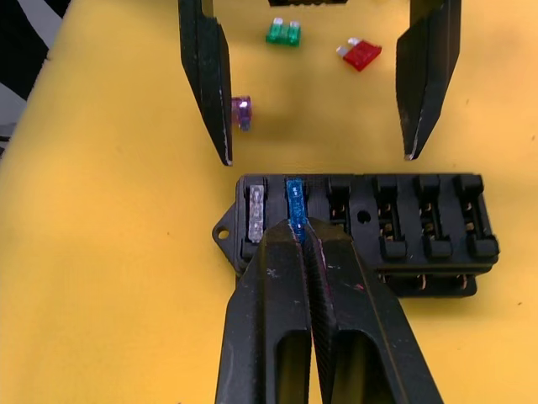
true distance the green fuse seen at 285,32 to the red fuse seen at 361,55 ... 42 millimeters
